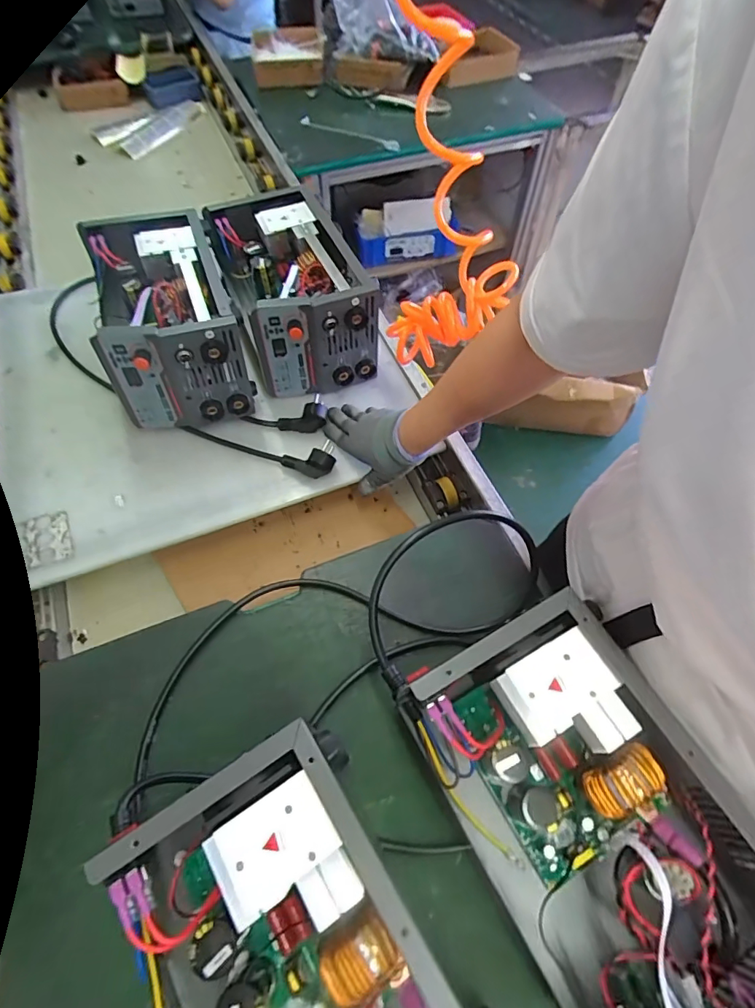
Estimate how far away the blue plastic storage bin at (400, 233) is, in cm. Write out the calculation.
Opposite edges: (360, 259), (455, 245)
Physical size: about 28.2 cm
Size in the image = sqrt((455 - 360)^2 + (259 - 245)^2) = 96 px
Focal length: about 490 px
Depth = focal length * physical size / size in the image = 490 * 28.2 / 96 = 143.9 cm
